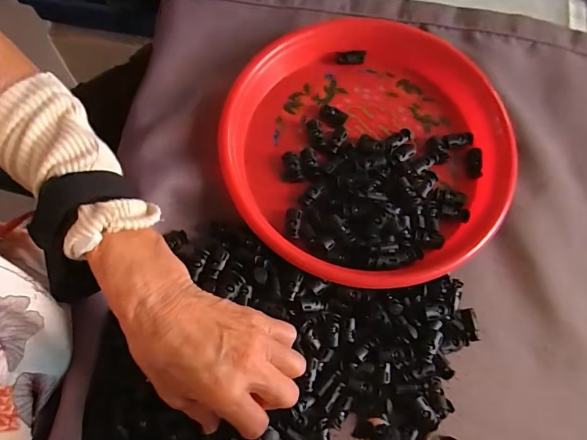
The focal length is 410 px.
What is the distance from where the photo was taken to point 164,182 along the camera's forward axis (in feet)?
1.188

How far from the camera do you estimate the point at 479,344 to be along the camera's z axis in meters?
0.345

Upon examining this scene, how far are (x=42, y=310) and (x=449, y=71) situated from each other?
39.2cm

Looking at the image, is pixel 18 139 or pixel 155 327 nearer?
pixel 155 327

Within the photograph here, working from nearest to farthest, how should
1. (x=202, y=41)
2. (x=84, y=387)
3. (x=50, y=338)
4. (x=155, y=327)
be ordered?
(x=155, y=327) → (x=50, y=338) → (x=84, y=387) → (x=202, y=41)

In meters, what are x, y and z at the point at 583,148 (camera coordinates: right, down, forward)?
(0.274, -0.065, 0.414)

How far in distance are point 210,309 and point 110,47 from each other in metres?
0.785

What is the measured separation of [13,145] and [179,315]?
0.505 feet

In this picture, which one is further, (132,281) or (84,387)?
(84,387)

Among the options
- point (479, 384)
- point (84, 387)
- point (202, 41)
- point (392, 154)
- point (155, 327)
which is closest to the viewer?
point (155, 327)

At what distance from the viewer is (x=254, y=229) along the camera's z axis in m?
0.340

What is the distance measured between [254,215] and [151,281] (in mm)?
122

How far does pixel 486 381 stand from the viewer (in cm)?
33.5

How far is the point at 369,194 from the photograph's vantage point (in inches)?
14.20

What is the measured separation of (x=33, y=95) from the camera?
0.265 m

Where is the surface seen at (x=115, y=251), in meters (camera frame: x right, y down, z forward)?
(-0.107, 0.019, 0.241)

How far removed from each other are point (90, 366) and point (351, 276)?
21.3 cm

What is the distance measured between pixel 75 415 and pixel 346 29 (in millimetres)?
411

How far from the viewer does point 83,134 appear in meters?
0.264

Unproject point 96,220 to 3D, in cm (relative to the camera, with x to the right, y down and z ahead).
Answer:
(-11.5, 0.1, 23.5)

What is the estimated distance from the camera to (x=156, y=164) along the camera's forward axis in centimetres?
36.3

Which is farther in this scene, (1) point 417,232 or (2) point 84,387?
(1) point 417,232

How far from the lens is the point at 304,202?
0.370m
